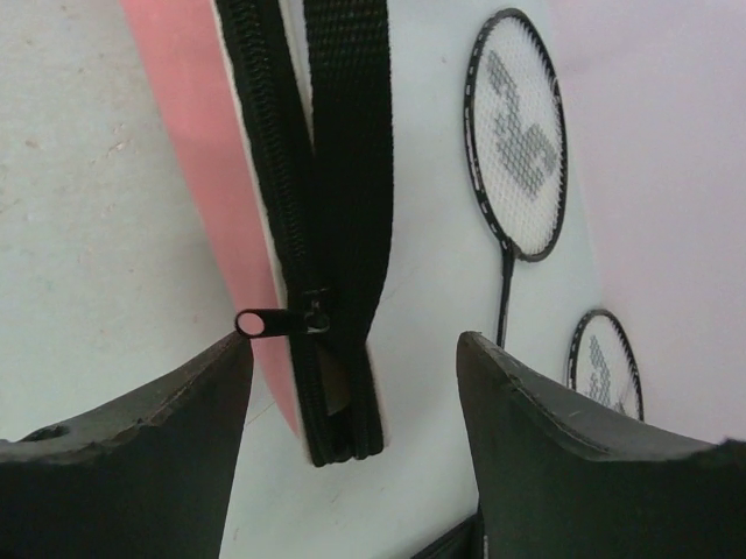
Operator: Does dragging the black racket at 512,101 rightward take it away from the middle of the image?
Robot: yes
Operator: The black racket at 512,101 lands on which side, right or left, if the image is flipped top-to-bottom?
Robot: right
